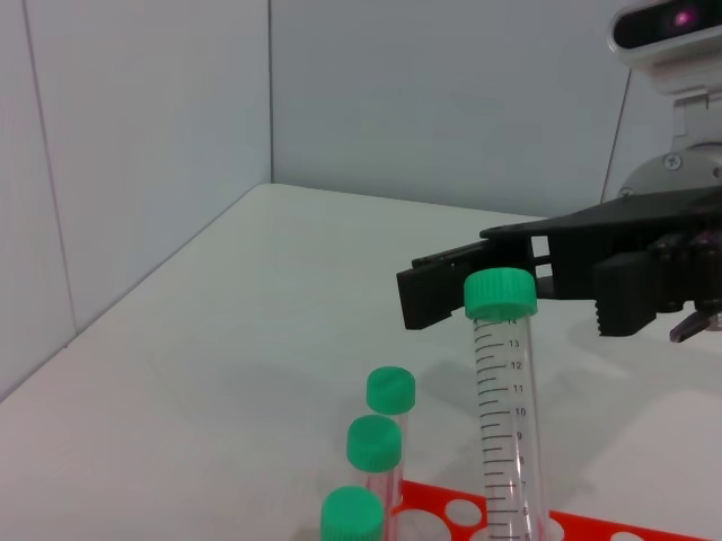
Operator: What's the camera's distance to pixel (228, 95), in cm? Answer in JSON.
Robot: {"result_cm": 70.0}
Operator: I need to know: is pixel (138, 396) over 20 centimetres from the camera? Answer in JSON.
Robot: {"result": true}
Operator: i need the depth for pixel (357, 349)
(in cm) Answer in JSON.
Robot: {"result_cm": 52.3}
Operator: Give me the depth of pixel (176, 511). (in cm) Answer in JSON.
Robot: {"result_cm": 37.5}
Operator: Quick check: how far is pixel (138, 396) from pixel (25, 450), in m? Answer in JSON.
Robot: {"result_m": 0.075}
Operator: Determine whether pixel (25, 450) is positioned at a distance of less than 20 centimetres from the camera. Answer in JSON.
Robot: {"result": false}
